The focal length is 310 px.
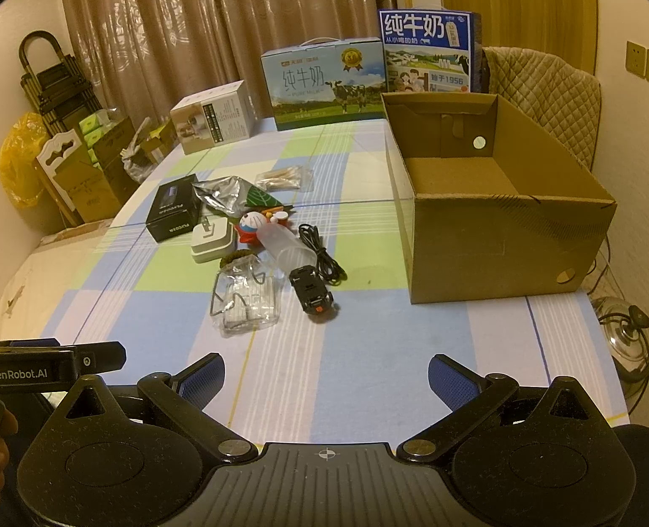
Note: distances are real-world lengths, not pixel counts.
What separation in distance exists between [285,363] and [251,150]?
52.2 centimetres

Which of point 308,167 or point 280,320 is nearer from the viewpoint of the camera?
point 280,320

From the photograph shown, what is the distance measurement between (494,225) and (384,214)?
20.6 centimetres

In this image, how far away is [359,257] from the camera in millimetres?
376

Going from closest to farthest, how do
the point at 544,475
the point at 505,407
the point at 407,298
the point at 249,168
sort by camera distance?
the point at 544,475, the point at 505,407, the point at 407,298, the point at 249,168

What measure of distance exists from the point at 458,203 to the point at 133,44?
6.272 ft

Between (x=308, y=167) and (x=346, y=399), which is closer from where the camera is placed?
(x=346, y=399)

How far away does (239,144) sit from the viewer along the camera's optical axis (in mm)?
697

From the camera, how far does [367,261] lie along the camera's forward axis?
1.210ft

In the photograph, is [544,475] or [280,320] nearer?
[544,475]

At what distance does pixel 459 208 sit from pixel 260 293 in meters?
0.225

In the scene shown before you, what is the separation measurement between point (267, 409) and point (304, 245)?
19.3 centimetres

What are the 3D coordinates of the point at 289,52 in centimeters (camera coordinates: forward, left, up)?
(57.7, 7.6, 46.2)

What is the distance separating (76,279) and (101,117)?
1175 mm

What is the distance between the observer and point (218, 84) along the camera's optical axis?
1.428 meters

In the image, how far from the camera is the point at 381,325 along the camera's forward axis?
0.302m

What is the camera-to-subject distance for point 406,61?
60.0cm

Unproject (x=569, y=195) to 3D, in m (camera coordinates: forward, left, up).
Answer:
(0.279, -0.283, 0.083)

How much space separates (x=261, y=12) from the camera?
3.791ft

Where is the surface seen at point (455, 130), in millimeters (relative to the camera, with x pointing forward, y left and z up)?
(479, -224, 232)

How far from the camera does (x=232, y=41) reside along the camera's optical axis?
48.17 inches

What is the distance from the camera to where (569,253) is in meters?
0.242

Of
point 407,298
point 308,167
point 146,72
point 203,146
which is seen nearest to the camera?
point 407,298
